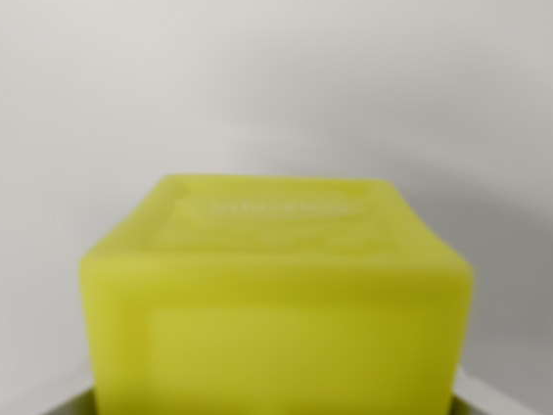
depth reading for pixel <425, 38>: 0.191 metres
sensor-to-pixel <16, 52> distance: 0.192 metres
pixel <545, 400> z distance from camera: 0.235 metres
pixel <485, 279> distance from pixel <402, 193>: 0.055 metres
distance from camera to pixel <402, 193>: 0.207 metres
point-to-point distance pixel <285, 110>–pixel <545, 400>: 0.184 metres
